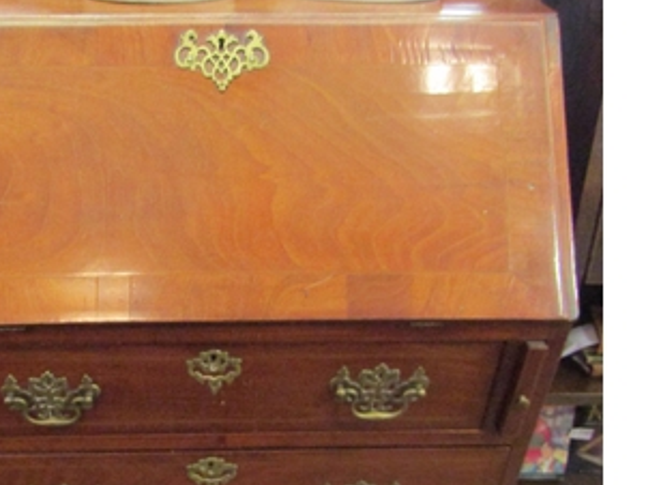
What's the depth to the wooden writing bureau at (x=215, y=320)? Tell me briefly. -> It's about 37.8 inches away.
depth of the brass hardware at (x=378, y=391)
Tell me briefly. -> Its depth is about 40.3 inches.
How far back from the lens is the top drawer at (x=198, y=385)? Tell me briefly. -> Its depth is about 40.1 inches.
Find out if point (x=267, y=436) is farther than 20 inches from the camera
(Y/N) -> Y
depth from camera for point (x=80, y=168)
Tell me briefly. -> 39.1 inches from the camera.
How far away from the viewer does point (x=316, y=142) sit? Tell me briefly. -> Somewhere near 39.3 inches.
